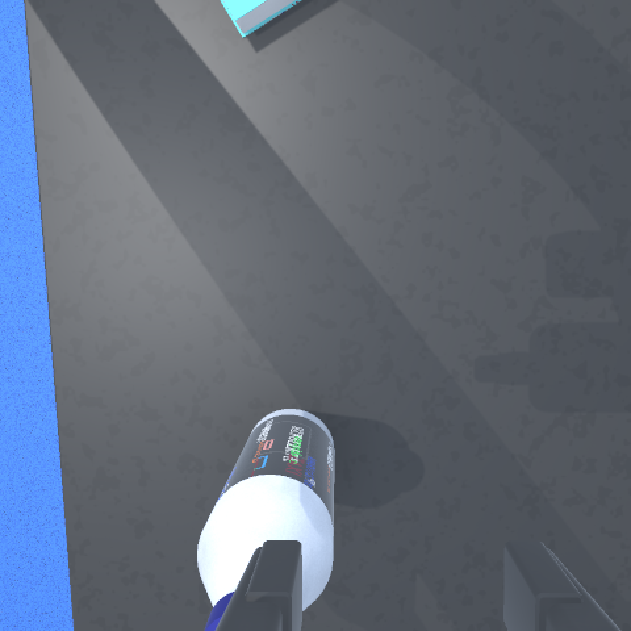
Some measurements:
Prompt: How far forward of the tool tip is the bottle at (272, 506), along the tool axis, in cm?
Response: ~12.7 cm.

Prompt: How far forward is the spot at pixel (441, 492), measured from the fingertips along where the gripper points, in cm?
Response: ~27.9 cm.

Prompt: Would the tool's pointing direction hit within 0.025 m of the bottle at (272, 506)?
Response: No.

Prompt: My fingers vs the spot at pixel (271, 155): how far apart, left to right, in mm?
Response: Left 65 mm.

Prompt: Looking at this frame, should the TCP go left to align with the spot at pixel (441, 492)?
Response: No.

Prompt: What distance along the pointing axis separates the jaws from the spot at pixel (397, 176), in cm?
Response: ~26.8 cm.

